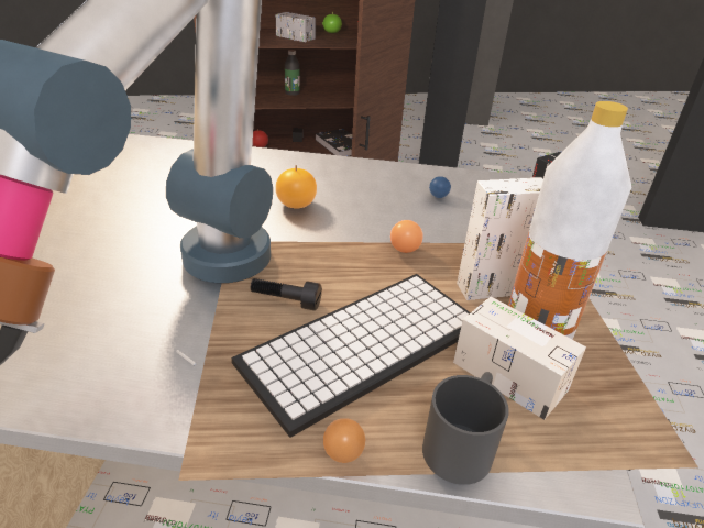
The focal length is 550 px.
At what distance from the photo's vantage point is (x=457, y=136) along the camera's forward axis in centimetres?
261.8

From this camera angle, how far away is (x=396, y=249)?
0.86 metres

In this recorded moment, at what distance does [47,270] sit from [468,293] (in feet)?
1.70

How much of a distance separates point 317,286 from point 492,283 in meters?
0.25

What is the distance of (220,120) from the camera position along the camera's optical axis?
0.69 m

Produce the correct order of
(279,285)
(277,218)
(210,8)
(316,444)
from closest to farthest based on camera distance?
(316,444) < (210,8) < (279,285) < (277,218)

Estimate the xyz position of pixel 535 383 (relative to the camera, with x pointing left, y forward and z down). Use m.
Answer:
(-0.200, 0.597, 0.131)

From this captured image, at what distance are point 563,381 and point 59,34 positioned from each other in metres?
0.60

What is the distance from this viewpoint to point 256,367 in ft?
2.07

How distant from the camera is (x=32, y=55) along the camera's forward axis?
46.7cm

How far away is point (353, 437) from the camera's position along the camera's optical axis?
534 mm

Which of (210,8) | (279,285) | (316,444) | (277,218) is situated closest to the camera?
(316,444)

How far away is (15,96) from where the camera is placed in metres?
0.45

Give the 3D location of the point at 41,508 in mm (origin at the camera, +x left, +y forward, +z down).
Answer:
(623, 1095, 490)

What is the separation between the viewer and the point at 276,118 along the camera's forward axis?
2397 millimetres

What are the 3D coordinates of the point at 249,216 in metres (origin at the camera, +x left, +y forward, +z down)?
(0.141, 0.750, -0.066)

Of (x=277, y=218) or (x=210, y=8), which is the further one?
(x=277, y=218)

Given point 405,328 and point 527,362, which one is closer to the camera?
point 527,362

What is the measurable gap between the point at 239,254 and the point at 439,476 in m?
0.41

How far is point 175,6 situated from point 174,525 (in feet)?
3.57

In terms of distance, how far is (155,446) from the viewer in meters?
0.56

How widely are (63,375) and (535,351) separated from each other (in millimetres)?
534
